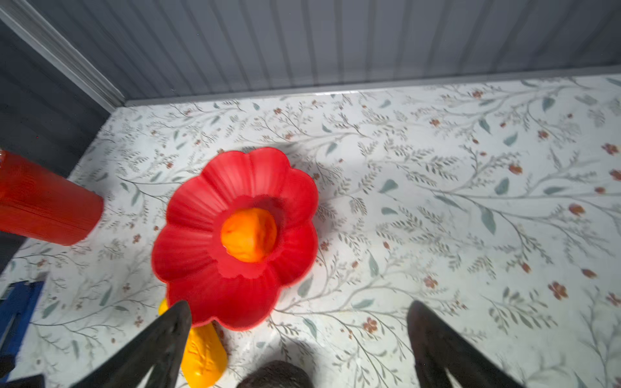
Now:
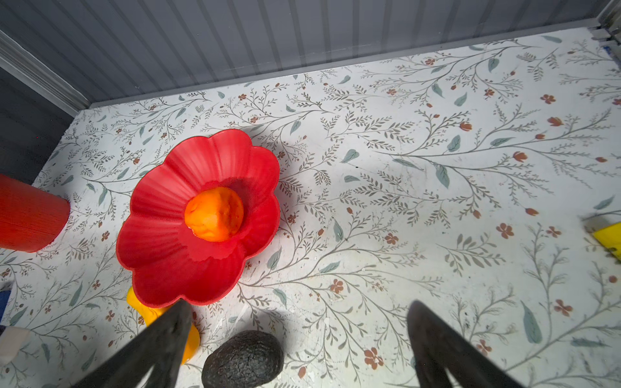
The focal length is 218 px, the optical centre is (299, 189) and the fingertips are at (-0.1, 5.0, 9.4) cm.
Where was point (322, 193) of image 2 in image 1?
[357, 222]
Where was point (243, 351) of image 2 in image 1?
[275, 386]
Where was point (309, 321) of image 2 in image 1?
[340, 359]
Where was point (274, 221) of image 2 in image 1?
[311, 251]
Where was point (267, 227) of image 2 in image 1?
[301, 254]
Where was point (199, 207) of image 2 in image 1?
[237, 228]
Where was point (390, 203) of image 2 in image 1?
[430, 243]
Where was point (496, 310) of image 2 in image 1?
[545, 378]
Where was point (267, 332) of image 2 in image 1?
[297, 365]
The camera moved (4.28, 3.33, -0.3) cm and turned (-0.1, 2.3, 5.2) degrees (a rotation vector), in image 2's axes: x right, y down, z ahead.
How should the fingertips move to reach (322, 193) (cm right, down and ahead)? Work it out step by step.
In image 1: (357, 222)
Lens distortion: small
With the camera's turn undone = (357, 222) rotated by (0.1, -2.3, -5.2) degrees = (350, 216)
Parallax in x = 350 - 322 = 28 px
Pixels from centre = 350 - 299 = 51 px
Depth = (focal length * move right - pixels from centre * move ahead) / parallax = (218 * 4.28 - 51 * (-0.3)) / 28 = (933.04 - (-15.3)) / 28 = 948.34 / 28 = 33.9 cm
Right of the camera = (x - centre x) * depth / focal length = (322 - 299) * 33.9 / 218 = 3.6 cm
Down from the camera = (y - centre y) * depth / focal length = (193 - 189) * 33.9 / 218 = 0.6 cm
Offset = (right, down, depth) - fingertips = (3.6, 0.6, 33.9) - (-0.1, 5.0, 9.4) = (3.7, -4.4, 24.5) cm
Would the fingertips close on that exact spot? no
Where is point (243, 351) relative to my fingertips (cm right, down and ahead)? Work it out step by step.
In image 1: (275, 386)
Lens distortion: small
With the camera's turn undone = (275, 386) rotated by (0.1, -2.3, -5.2) degrees = (284, 388)
Parallax in x = 284 - 243 = 41 px
Pixels from centre = 284 - 299 = -15 px
Depth = (focal length * move right - pixels from centre * move ahead) / parallax = (218 * 4.28 - (-15) * (-0.3)) / 41 = (933.04 - 4.5) / 41 = 928.54 / 41 = 22.6 cm
Right of the camera ~ -5.8 cm
Down from the camera ~ 15.8 cm
Offset = (right, down, depth) - fingertips = (-5.8, 15.8, 22.6) - (-0.1, 5.0, 9.4) = (-5.7, 10.8, 13.2) cm
Would the fingertips close on that exact spot? no
